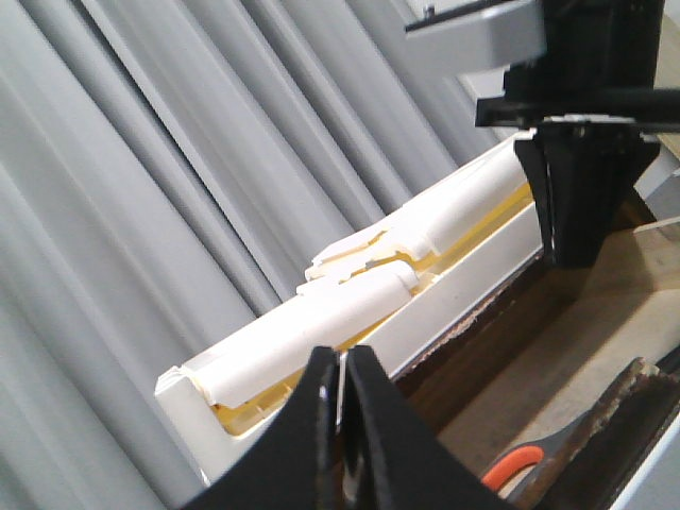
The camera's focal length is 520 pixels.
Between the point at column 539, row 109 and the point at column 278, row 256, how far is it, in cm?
Approximately 61.4cm.
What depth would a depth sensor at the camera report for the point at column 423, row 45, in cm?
The camera is 21.5cm from the point at column 423, row 45.
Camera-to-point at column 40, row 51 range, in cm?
Close to 76.6cm.
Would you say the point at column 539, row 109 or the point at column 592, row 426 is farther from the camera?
I think the point at column 539, row 109.
